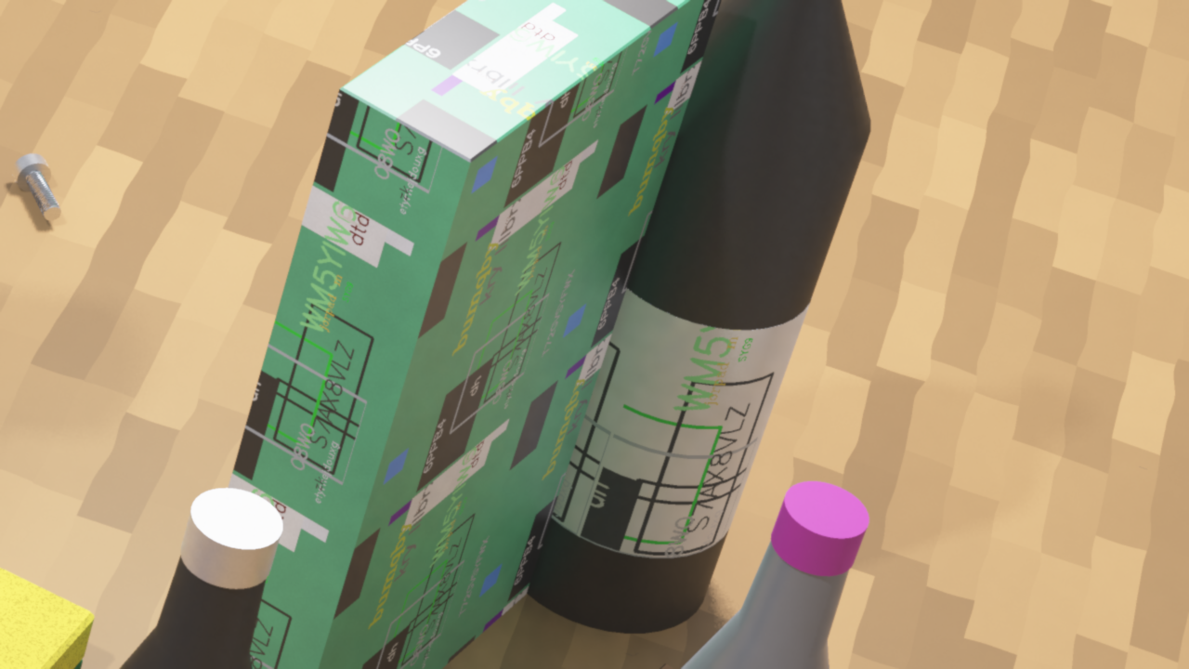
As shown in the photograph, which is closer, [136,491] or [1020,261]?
[136,491]

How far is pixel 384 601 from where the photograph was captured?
5.952 ft

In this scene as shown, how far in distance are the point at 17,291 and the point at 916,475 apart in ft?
1.281

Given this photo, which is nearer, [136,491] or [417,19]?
[136,491]

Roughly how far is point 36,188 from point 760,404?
1.172ft

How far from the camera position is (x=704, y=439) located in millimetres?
1916

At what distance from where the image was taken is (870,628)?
2016 millimetres

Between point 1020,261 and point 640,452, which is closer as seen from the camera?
point 640,452

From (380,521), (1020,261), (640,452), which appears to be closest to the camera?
(380,521)

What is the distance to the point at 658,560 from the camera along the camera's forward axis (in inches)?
76.79

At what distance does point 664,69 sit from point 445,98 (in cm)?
13.4

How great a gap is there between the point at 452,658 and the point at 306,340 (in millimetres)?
243

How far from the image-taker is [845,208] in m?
2.262

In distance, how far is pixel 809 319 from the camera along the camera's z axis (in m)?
2.183

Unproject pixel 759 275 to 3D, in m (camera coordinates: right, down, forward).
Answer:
(0.062, -0.022, 1.870)

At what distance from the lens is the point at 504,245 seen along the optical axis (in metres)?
1.731

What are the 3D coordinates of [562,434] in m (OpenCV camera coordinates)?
(-0.012, 0.039, 1.907)

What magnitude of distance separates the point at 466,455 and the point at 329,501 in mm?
81

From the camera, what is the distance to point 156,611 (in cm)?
190.6

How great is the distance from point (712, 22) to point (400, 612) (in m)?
0.248

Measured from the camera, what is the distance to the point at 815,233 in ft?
6.138

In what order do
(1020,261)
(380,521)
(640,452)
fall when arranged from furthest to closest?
(1020,261)
(640,452)
(380,521)

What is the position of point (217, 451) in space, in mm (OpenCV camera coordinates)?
(-152, 47, 1997)
